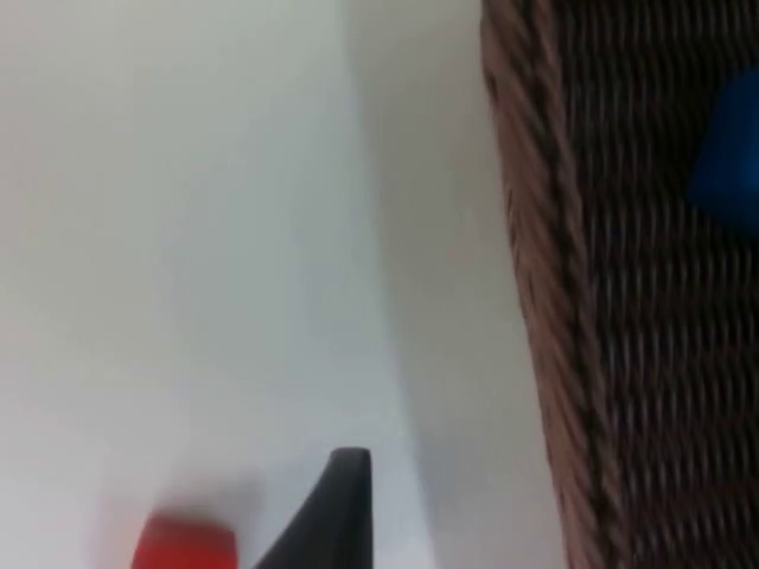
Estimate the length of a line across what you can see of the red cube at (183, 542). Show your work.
Physical span ≈ 3.0 cm
Edges: (138, 542), (235, 542)
Span in pixels = 235 − 138 = 97 px
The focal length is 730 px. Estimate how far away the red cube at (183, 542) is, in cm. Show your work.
Distance from the camera = focal length × physical span / span in pixels = 730 × 3.0 / 97 = 22.6 cm
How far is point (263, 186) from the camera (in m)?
0.24
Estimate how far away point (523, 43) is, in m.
0.19
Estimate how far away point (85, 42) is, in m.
0.23
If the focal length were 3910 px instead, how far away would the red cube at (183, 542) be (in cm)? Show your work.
Distance from the camera = focal length × physical span / span in pixels = 3910 × 3.0 / 97 = 120.9 cm
